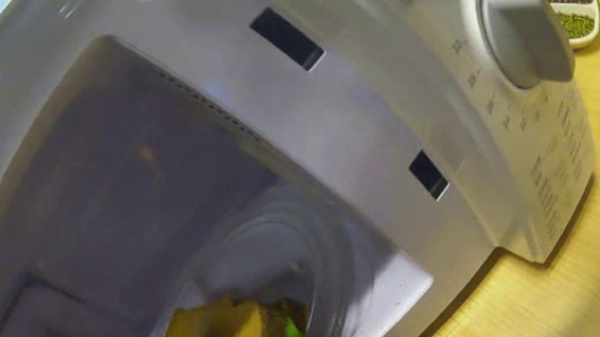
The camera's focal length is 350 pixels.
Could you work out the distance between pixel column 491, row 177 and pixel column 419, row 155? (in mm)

roughly 34 mm

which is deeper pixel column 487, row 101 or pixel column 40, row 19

pixel column 487, row 101

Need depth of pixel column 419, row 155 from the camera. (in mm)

roughly 110 mm

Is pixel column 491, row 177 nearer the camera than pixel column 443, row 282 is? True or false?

true

